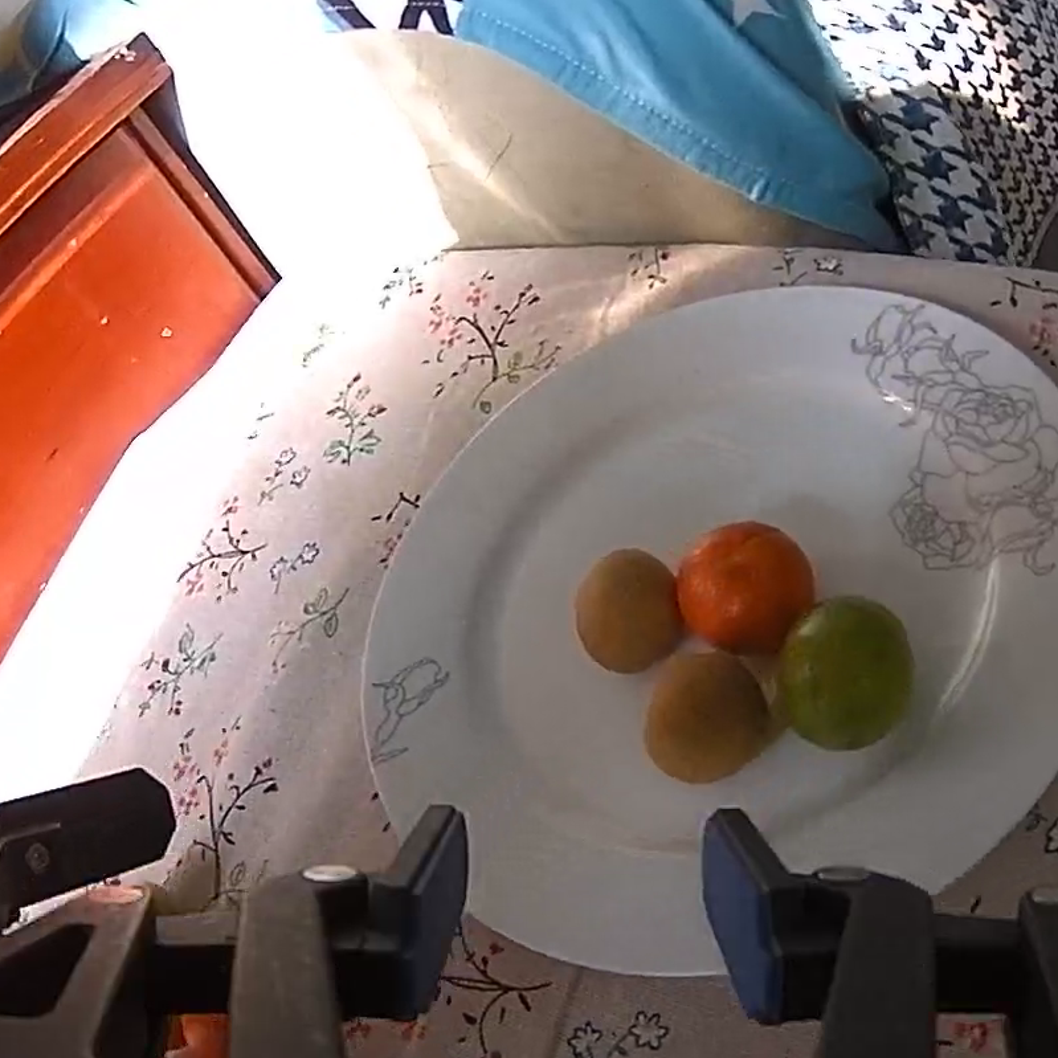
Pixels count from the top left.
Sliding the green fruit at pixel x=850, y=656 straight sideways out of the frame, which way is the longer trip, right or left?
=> Left
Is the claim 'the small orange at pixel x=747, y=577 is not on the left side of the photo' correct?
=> Yes
